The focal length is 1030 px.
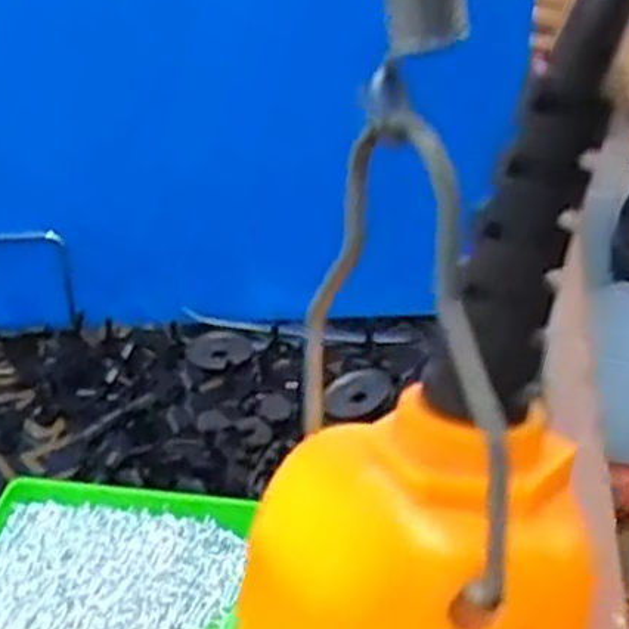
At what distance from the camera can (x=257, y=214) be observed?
1.916 feet

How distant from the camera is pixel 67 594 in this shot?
446 millimetres

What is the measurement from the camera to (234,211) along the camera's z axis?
588mm

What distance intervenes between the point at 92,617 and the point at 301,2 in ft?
0.89

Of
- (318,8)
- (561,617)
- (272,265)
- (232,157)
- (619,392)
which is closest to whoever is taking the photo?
(561,617)

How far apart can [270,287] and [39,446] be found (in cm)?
17.3

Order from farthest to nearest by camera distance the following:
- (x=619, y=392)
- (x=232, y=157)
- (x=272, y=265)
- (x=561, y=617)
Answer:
(x=619, y=392) > (x=272, y=265) > (x=232, y=157) > (x=561, y=617)

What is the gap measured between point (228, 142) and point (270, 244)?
9.1 cm

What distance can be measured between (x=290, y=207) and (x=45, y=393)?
0.19 metres

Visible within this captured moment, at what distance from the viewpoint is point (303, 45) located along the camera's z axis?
0.44 metres

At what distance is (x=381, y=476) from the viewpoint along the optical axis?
0.353ft

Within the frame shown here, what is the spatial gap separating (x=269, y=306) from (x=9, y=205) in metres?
0.17

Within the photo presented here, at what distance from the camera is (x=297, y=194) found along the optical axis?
56.1cm

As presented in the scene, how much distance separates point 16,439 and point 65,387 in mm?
51

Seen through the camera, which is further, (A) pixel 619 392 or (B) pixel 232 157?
(A) pixel 619 392

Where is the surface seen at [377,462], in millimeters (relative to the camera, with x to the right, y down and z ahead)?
(7, 16, 109)

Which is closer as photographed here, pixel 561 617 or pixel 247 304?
pixel 561 617

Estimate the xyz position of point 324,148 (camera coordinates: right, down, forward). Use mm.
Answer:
(4, -82, 518)

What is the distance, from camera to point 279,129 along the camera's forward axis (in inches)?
20.11

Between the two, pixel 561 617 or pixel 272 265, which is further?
pixel 272 265

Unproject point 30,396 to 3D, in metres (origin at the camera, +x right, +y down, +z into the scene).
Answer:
(-0.175, 0.050, 0.627)

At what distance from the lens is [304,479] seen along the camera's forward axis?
0.11 meters

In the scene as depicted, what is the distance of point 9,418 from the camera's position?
609 millimetres
